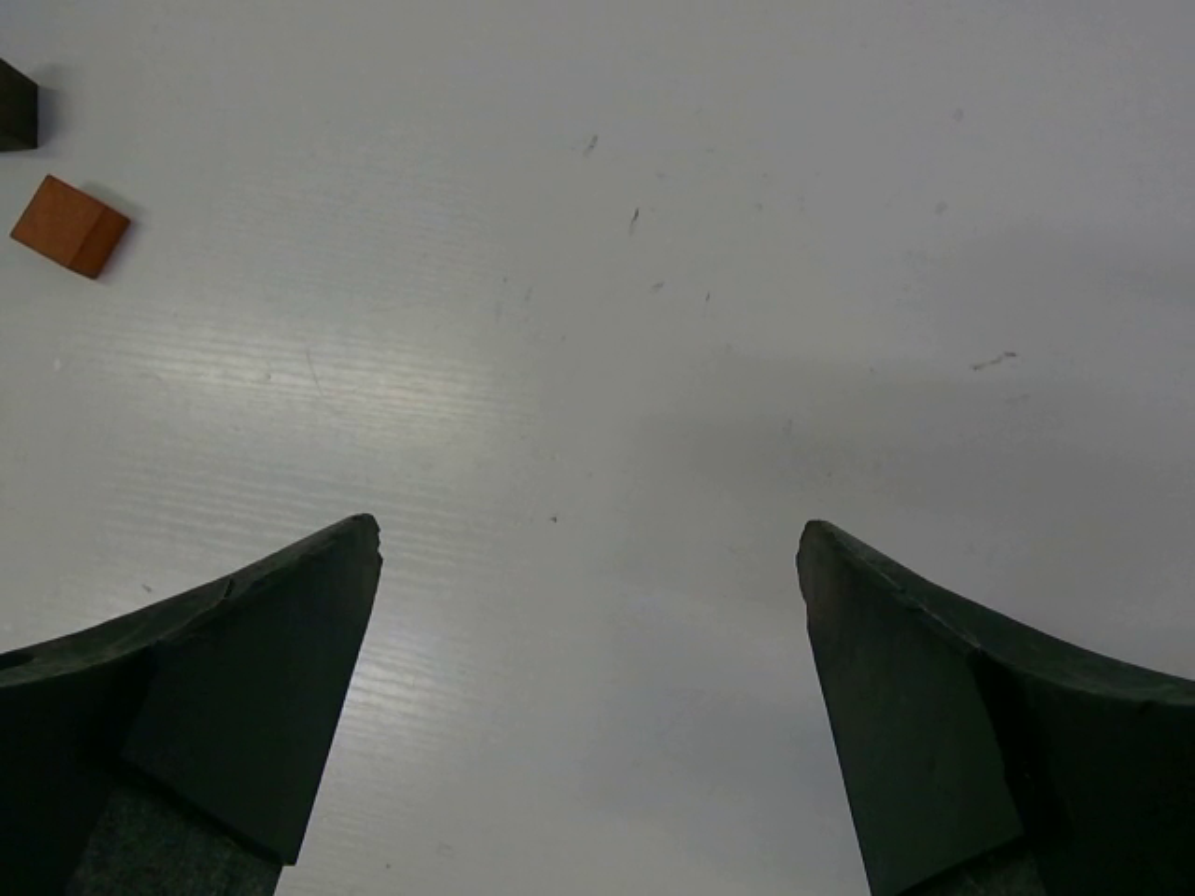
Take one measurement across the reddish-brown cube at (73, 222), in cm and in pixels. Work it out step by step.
Real size ≈ 2.9 cm
Edges: (53, 260), (88, 197)
Size in pixels = √((88 − 53)² + (260 − 197)²) = 72 px
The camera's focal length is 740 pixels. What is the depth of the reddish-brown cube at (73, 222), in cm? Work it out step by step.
Distance = focal length × real size / size in pixels = 740 × 2.9 / 72 = 29.8 cm
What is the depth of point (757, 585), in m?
0.28
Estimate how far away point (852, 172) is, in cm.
29.2
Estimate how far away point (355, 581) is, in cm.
13.7
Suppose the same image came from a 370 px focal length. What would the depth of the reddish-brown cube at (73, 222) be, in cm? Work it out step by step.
Distance = focal length × real size / size in pixels = 370 × 2.9 / 72 = 14.9 cm
